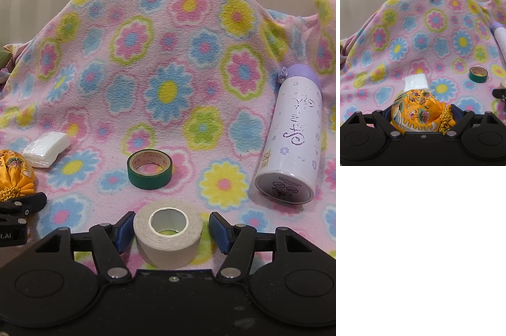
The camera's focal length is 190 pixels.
Prompt: distance from camera to the flowered blanket at <196, 64>, in cm? Answer in a sentence.
Response: The camera sees the flowered blanket at <196, 64> at a depth of 22.1 cm.

Prompt: Okay, the purple cap at <303, 73> versus point <188, 220>: which one's closer to the camera? Answer in a sentence.
Response: Between the purple cap at <303, 73> and point <188, 220>, the lens is nearest to point <188, 220>.

Prompt: What distance is point <256, 81> from the camera at, in cm? Answer in a sentence.
Response: The depth of point <256, 81> is 22.1 cm.

